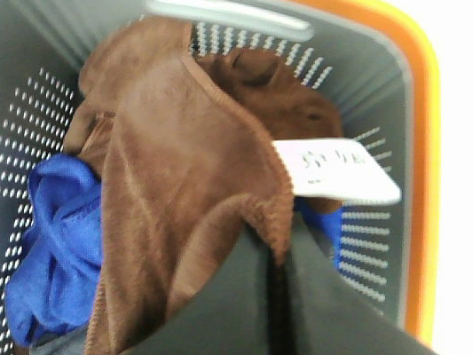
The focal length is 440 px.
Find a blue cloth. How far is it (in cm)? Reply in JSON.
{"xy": [51, 246], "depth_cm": 31.0}
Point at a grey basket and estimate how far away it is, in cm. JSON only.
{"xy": [420, 113], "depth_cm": 26.0}
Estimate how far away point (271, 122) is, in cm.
33.1
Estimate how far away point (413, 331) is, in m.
0.239
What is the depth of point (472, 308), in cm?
43.1
